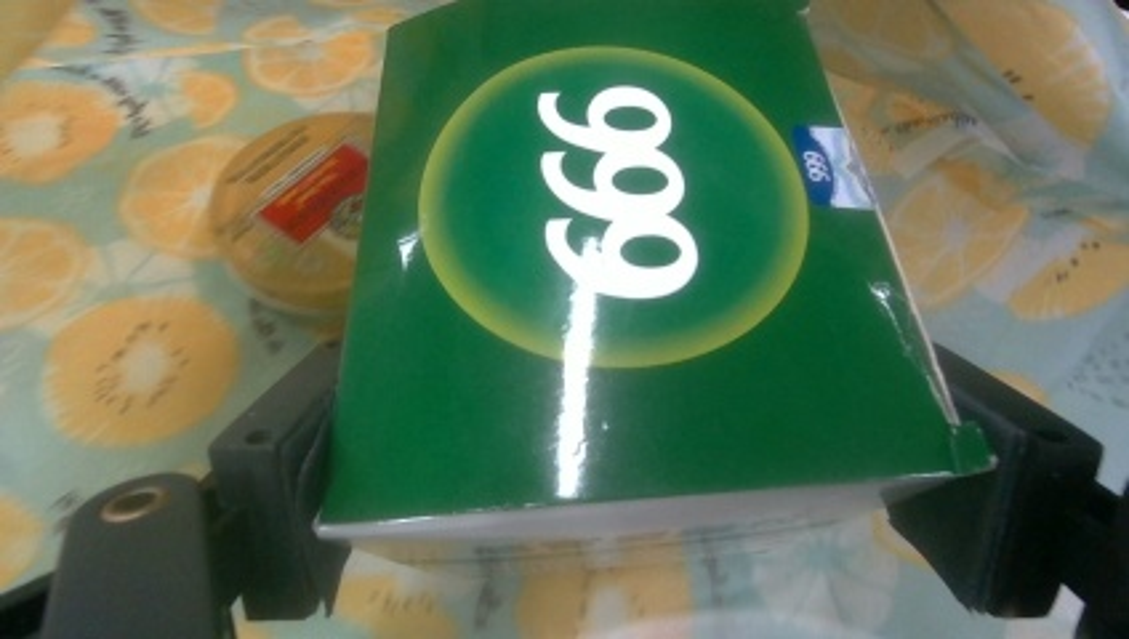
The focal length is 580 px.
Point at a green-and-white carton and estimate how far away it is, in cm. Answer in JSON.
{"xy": [640, 368], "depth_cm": 6.0}
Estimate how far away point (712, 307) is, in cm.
6.3
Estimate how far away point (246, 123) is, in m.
0.210
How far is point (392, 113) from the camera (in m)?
0.083
